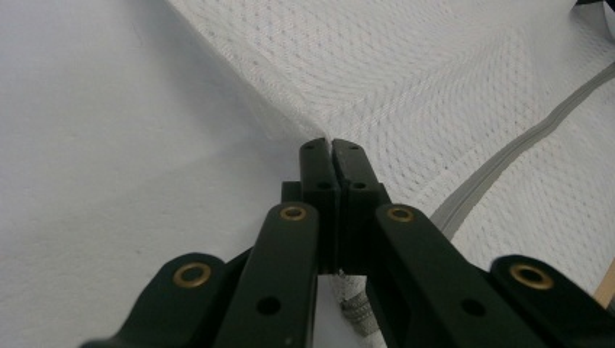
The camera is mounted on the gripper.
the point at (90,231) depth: 0.104 metres.
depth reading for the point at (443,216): 0.161 metres.
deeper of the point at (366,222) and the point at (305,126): The point at (305,126).
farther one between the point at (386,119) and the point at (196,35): The point at (386,119).
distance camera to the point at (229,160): 0.131 metres.
